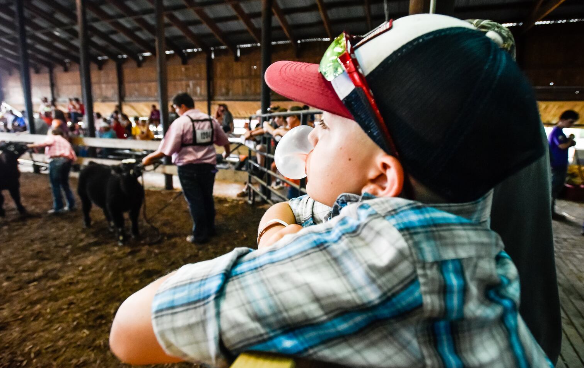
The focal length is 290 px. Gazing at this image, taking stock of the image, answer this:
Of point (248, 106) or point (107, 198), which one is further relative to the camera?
point (248, 106)

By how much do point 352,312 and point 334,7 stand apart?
1103 cm

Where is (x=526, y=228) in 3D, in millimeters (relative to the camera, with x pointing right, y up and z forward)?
(745, -141, 918)

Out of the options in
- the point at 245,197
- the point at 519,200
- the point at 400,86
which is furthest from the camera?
the point at 245,197

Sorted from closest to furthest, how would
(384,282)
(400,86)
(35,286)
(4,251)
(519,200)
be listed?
(384,282) < (400,86) < (519,200) < (35,286) < (4,251)

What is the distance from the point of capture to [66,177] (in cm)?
545

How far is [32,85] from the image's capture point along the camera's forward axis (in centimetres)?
1904

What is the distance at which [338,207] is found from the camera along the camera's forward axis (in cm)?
63

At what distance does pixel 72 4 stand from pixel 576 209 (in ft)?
58.9

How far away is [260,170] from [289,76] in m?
5.68

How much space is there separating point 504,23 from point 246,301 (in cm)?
1323

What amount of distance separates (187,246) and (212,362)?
4.00 meters

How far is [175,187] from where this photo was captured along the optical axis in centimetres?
812

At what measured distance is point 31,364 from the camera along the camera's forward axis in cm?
211

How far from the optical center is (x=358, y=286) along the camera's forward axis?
0.41 m

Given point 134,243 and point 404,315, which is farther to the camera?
point 134,243

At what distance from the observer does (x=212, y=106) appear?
14.8 metres

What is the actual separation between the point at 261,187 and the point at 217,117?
4.77m

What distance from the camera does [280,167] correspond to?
3.55ft

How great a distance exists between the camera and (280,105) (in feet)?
44.7

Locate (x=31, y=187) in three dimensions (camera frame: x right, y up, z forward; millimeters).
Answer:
(-6908, -94, 7488)

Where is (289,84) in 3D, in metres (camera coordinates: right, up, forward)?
(-0.01, 0.24, 0.69)

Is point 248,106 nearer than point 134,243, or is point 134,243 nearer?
point 134,243
